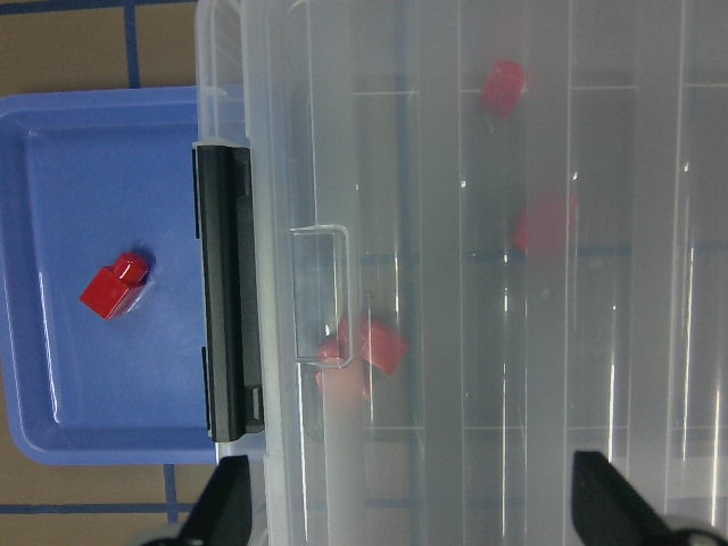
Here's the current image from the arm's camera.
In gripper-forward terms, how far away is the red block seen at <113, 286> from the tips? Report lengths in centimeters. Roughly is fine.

30 cm.

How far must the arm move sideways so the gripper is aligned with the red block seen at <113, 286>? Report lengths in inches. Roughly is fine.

9 in to the left.

